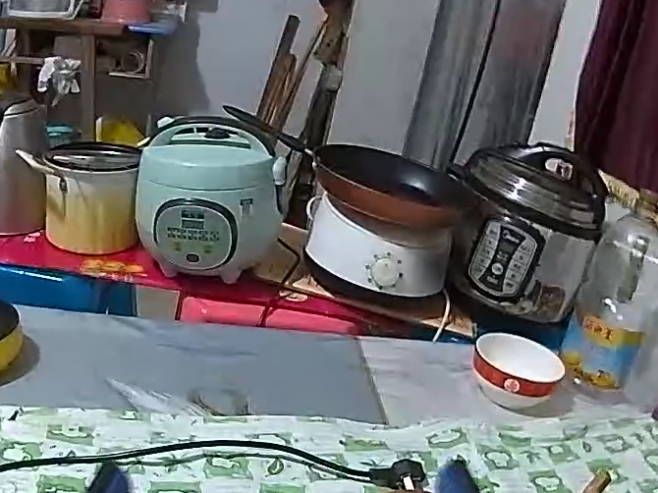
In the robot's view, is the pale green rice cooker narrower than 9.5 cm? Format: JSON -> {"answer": false}
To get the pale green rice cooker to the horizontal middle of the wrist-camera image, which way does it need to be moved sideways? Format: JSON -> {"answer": "right"}
